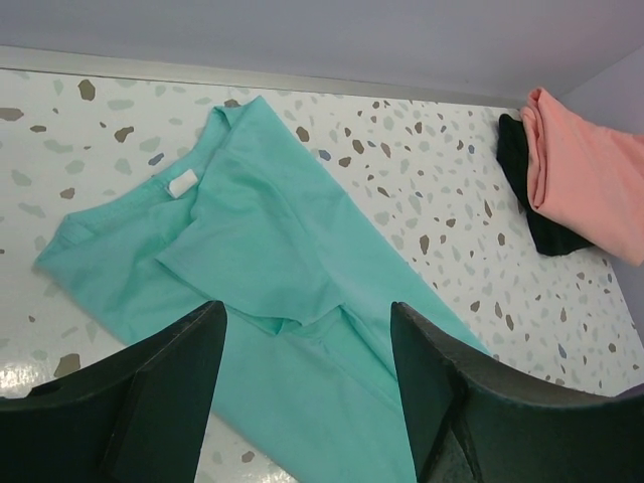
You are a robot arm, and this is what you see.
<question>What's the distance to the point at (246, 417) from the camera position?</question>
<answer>32.0 cm</answer>
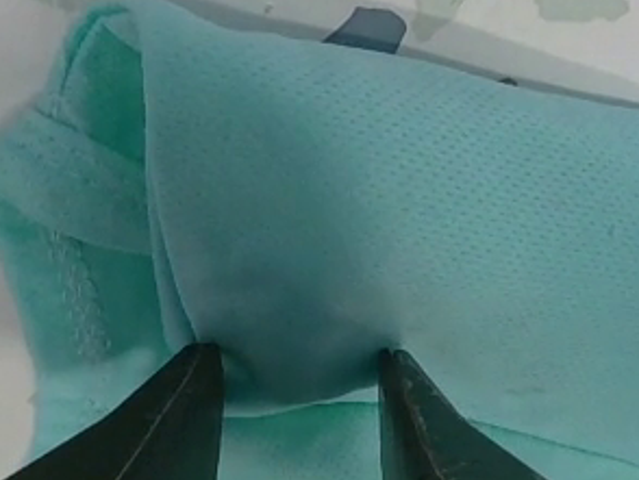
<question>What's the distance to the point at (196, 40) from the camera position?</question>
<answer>12.7 cm</answer>
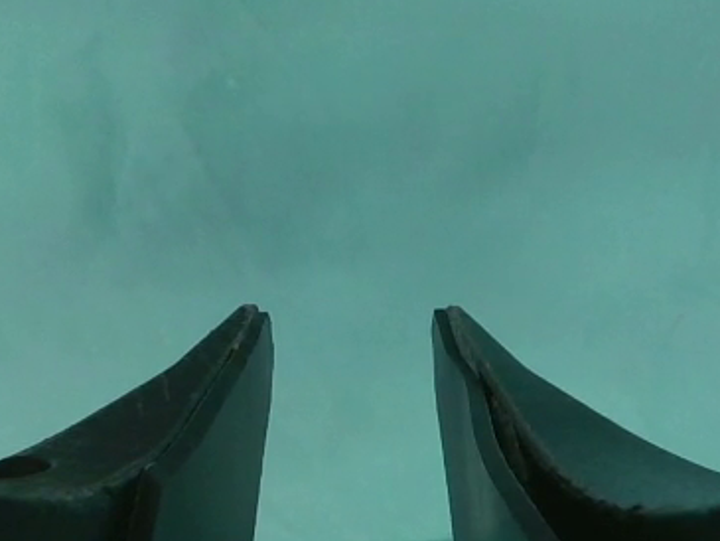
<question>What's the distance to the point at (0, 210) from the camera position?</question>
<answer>19.1 cm</answer>
